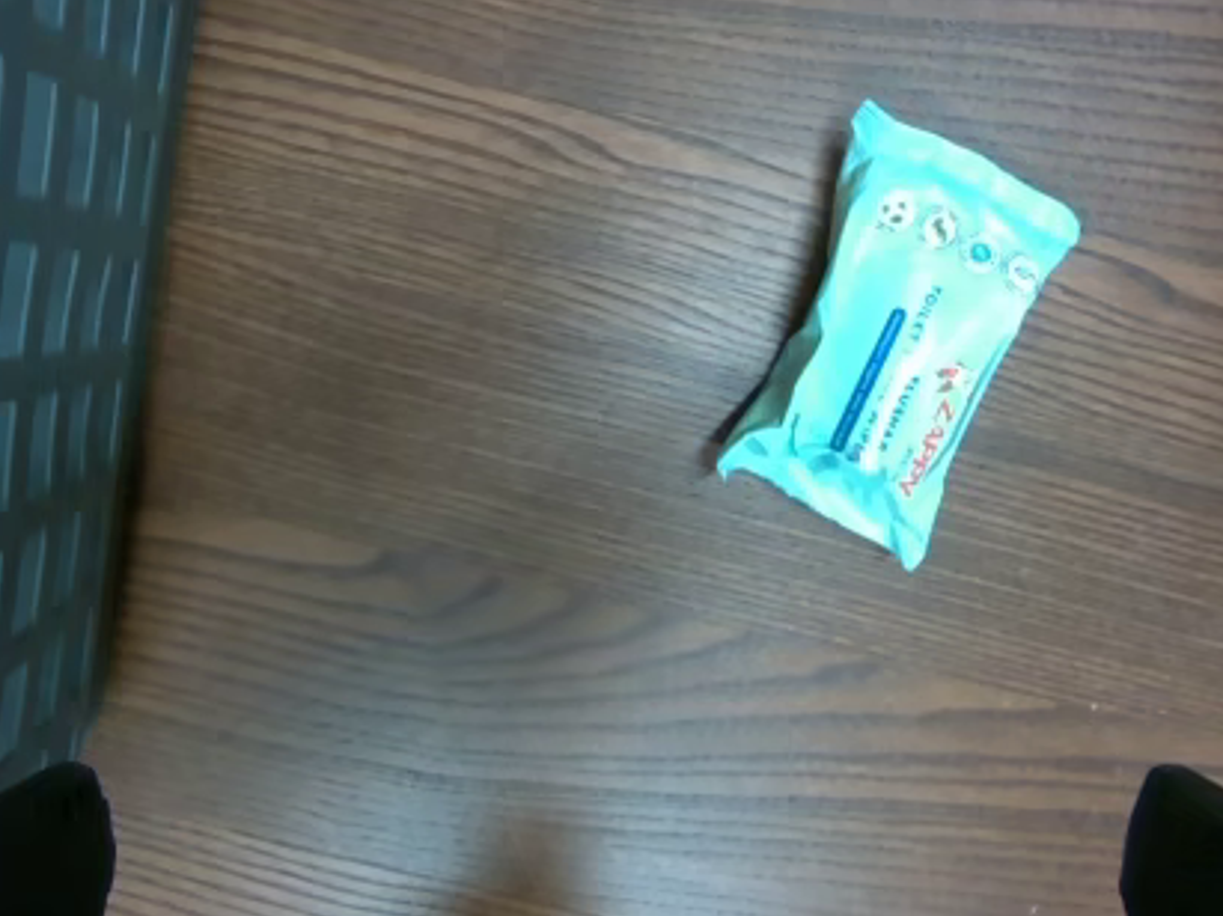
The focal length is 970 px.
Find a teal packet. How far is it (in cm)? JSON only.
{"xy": [950, 242], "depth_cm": 30.2}
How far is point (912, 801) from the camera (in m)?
0.362
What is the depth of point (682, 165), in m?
0.327
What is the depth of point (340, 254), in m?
0.331
